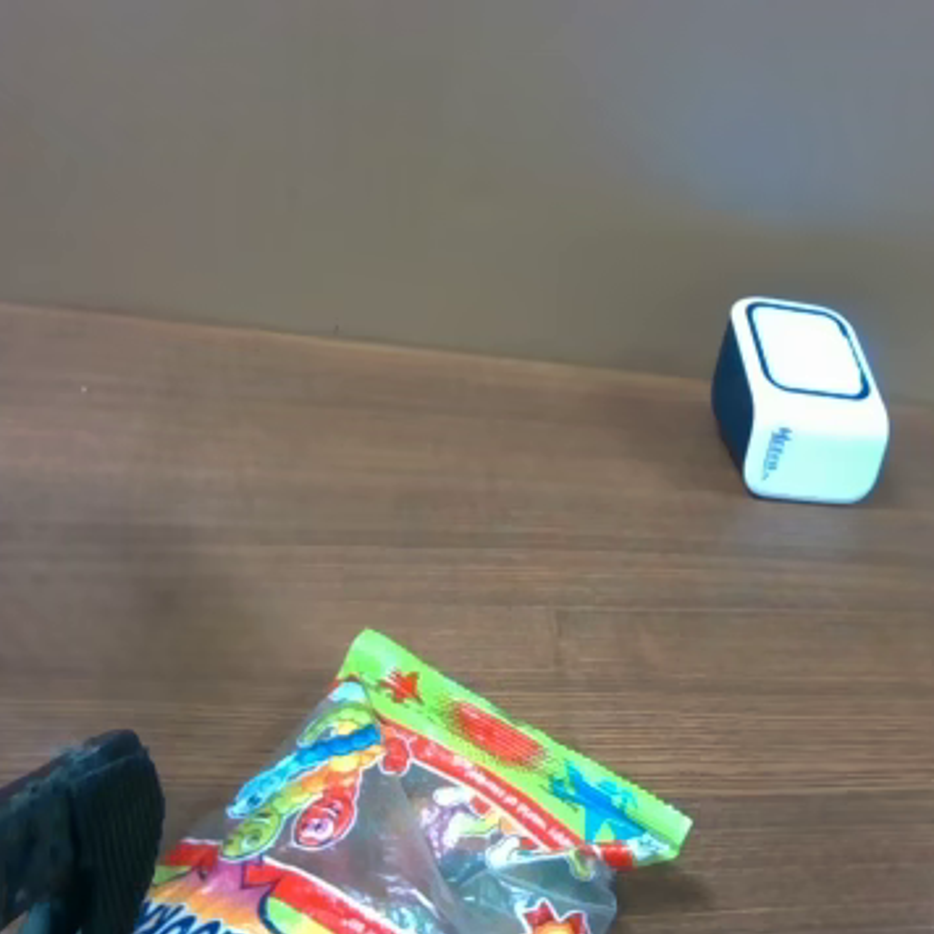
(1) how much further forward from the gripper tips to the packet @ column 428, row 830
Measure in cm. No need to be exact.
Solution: Approx. 12 centimeters.
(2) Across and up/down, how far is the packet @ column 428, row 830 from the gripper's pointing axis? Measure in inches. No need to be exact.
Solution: It's 2 inches left and 6 inches down.
